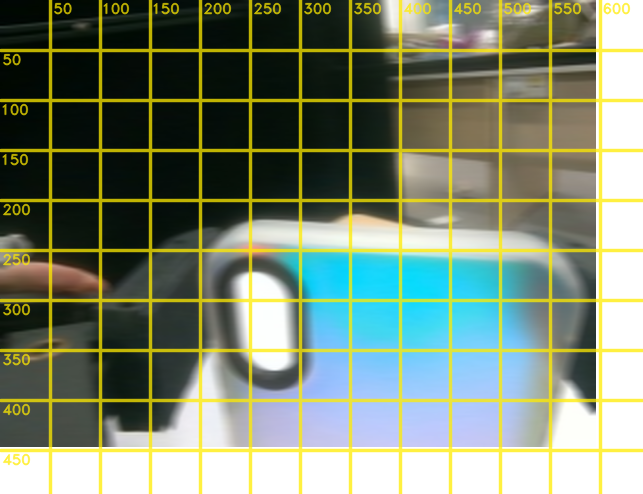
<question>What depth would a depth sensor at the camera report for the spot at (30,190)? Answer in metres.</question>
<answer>1.01 m.</answer>
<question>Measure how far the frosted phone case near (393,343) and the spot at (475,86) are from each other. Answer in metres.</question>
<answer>1.70 m.</answer>
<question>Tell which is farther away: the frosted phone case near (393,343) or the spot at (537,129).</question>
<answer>The spot at (537,129).</answer>
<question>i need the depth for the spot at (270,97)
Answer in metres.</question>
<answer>1.40 m.</answer>
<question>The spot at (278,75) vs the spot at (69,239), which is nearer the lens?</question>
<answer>The spot at (69,239).</answer>
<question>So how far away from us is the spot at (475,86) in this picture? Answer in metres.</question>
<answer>1.53 m.</answer>
